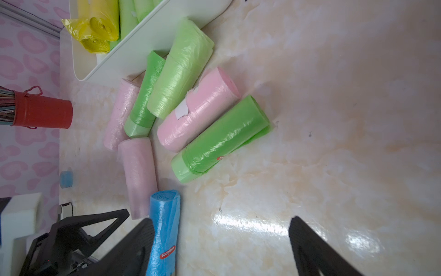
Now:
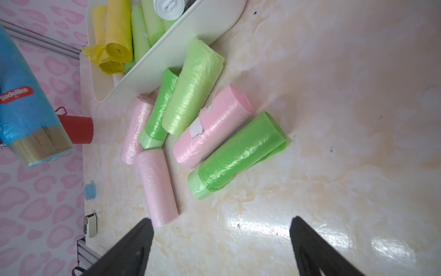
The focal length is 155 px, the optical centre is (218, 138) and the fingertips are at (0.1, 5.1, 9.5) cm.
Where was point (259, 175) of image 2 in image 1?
[242, 160]
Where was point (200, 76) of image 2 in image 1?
[189, 58]
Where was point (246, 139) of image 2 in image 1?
[231, 121]
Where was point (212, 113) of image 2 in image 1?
[199, 94]
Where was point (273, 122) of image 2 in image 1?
[258, 106]
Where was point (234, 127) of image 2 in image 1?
[220, 110]
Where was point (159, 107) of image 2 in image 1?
[144, 90]
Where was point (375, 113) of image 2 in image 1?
[350, 102]
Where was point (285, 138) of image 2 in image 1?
[269, 122]
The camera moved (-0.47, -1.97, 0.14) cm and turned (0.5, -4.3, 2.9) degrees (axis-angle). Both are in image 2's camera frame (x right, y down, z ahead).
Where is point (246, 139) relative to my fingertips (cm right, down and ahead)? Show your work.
Match in image 1: (231, 121)
Lens distortion: small, but non-square pixels can throw off triangulation
Estimated depth ≈ 18.5 cm
Right of the camera = (x − centre x) × depth / focal length = (246 − 218) × 18.5 / 155 = 3.3 cm
Down from the camera = (y − centre y) × depth / focal length = (139 − 138) × 18.5 / 155 = 0.1 cm
Offset = (right, down, depth) − fingertips = (3.3, 0.1, 18.5) − (0.1, 5.1, 9.5) = (3.2, -5.0, 9.0) cm
If I closed now, would that point be between the fingertips? no
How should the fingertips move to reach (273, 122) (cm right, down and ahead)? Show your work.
Match in image 1: (258, 106)
Lens distortion: small, but non-square pixels can throw off triangulation
Estimated depth ≈ 18.3 cm
Right of the camera = (x − centre x) × depth / focal length = (273 − 218) × 18.3 / 155 = 6.5 cm
Down from the camera = (y − centre y) × depth / focal length = (122 − 138) × 18.3 / 155 = -1.9 cm
Offset = (right, down, depth) − fingertips = (6.5, -1.9, 18.3) − (0.1, 5.1, 9.5) = (6.4, -7.0, 8.8) cm
If I closed now, would that point be between the fingertips? no
